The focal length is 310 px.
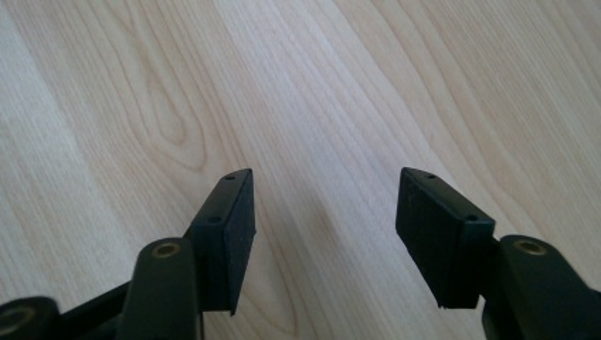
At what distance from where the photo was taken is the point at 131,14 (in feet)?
0.447

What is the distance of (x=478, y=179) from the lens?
16.1cm

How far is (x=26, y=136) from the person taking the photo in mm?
119

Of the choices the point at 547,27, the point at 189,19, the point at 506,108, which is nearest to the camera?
the point at 189,19

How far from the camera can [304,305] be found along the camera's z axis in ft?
0.432

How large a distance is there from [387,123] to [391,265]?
0.069m

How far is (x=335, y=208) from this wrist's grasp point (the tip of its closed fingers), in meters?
0.032

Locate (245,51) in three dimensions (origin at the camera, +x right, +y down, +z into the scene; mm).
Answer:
(-25, -56, 145)

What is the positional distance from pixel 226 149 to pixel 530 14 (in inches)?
8.14

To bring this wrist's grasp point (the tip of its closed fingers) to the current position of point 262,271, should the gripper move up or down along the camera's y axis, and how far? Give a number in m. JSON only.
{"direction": "down", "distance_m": 0.036}

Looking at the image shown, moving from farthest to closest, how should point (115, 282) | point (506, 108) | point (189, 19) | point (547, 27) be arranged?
point (547, 27)
point (506, 108)
point (189, 19)
point (115, 282)

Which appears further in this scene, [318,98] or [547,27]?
[547,27]

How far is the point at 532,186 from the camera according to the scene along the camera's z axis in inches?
6.61

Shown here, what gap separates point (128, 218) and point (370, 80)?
0.128 m

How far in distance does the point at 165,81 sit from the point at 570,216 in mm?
222

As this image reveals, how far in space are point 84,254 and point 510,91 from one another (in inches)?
8.93

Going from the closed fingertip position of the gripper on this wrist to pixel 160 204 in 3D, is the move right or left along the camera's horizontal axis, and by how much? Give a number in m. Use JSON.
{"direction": "left", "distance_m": 0.066}

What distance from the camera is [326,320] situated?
0.436 feet

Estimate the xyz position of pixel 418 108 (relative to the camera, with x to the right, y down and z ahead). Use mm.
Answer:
(62, -32, 161)

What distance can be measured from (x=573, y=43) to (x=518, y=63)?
0.051 m

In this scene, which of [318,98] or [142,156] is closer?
[142,156]

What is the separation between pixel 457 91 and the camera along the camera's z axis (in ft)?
0.552

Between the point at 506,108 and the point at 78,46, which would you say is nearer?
the point at 78,46

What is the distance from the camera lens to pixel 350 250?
140 mm

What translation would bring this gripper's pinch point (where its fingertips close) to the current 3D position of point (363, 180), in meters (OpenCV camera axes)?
(0.021, -0.001, 0.034)

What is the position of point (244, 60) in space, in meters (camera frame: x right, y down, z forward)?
(-0.026, -0.051, 0.144)

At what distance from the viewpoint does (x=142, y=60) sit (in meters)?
0.134
